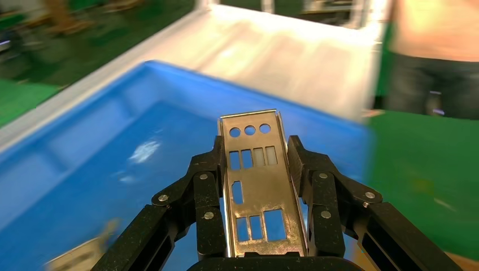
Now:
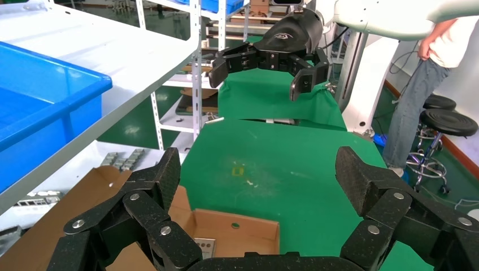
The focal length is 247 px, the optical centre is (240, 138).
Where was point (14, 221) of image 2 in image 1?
hidden
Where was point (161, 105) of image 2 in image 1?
hidden
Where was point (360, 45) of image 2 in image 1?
out of view
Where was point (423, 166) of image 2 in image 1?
out of view
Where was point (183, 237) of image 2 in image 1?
on the gripper
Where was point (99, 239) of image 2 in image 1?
on the gripper
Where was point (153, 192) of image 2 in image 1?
on the gripper
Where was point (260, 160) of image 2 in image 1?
[447, 172]
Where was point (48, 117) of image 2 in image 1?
hidden
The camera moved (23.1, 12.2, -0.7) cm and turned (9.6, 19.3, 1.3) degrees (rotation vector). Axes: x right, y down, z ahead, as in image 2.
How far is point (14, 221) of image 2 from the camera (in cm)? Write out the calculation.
In image 1: hidden, so can't triangulate
Depth by eye ≈ 59.1 cm
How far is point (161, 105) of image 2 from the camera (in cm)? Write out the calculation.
In image 1: hidden, so can't triangulate
Depth by eye ≈ 248.0 cm
